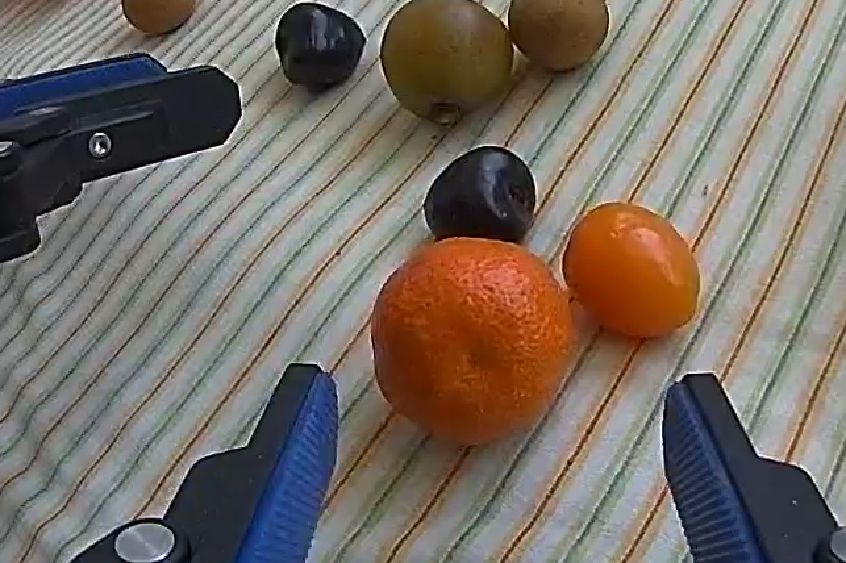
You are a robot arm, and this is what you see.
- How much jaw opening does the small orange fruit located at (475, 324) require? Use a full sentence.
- Side to side, the width of the small orange fruit located at (475, 324) is about 3.5 centimetres.
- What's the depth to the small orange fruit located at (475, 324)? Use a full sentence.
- The small orange fruit located at (475, 324) is at a depth of 13.3 centimetres.
